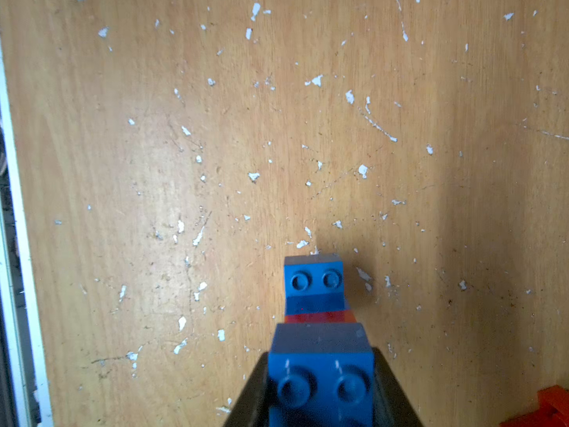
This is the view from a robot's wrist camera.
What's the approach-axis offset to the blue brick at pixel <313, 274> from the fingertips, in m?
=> Estimated 0.043m.
